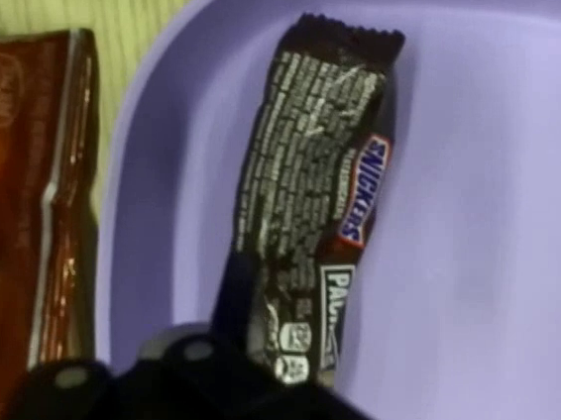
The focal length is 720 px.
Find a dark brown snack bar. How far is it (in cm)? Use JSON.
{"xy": [321, 142], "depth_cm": 17.7}
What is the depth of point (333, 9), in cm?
19.2
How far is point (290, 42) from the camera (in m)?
0.182
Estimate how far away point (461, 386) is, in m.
0.224
